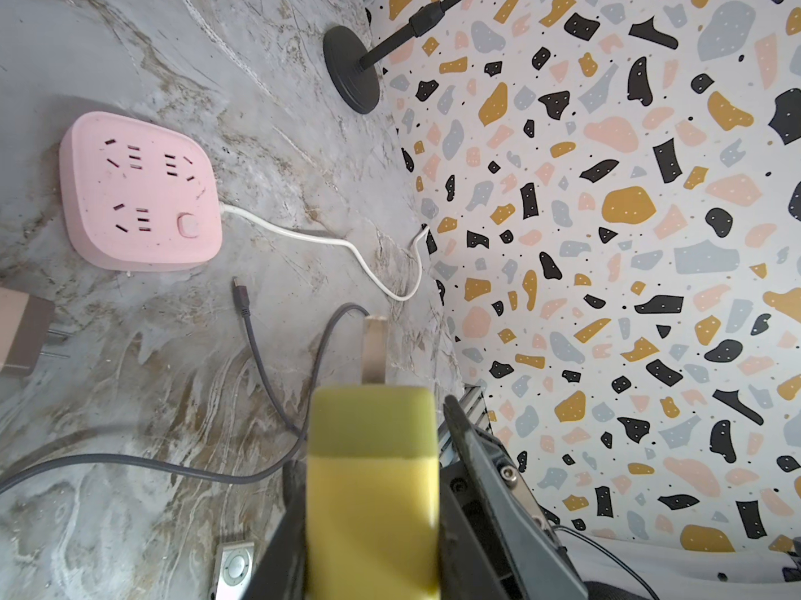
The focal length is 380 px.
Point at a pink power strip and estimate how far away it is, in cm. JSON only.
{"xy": [138, 180], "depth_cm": 26.0}
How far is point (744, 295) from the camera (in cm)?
50.6
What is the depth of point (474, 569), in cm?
6.7
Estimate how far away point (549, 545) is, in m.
0.127
